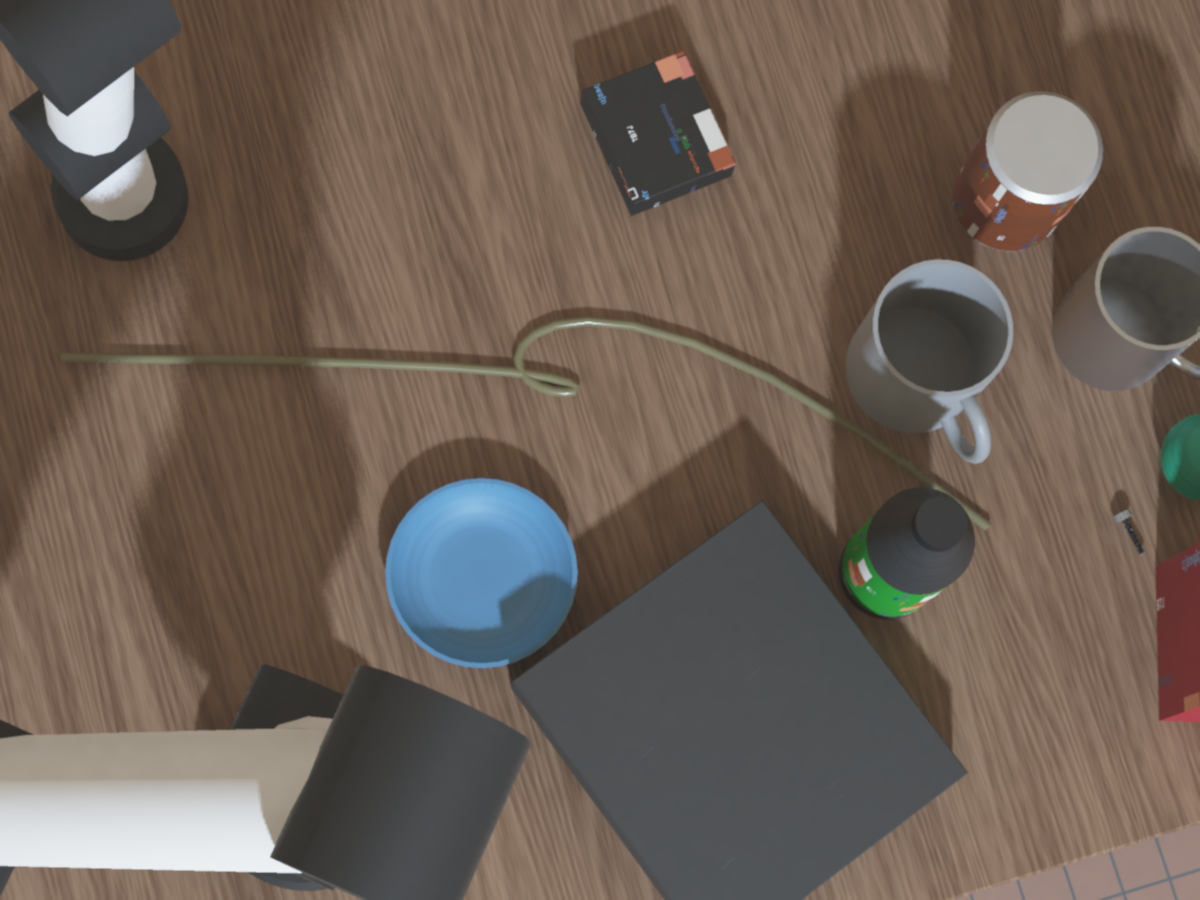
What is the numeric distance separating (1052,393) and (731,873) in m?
0.386

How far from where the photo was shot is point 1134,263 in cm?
155.4

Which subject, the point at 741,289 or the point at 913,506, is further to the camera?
the point at 741,289

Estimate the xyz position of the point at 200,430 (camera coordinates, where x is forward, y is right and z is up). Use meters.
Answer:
(1.533, -0.256, 0.012)

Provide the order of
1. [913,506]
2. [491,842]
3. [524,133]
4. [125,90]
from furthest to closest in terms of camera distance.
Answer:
[524,133] → [491,842] → [913,506] → [125,90]

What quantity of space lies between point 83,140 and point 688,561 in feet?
1.464

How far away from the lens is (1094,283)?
1.479 meters

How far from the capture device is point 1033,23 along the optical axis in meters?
1.629

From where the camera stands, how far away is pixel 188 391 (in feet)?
5.045

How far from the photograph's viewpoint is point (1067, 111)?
149.9 centimetres

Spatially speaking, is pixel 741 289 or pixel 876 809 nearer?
pixel 876 809

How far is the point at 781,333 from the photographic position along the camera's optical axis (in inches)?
61.85

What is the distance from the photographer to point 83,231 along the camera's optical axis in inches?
59.83

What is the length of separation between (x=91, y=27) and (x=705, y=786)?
604mm

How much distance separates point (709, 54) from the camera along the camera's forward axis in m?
1.609

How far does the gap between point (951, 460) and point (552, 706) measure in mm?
314

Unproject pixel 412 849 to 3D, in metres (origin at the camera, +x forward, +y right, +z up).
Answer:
(1.099, -0.086, -0.183)
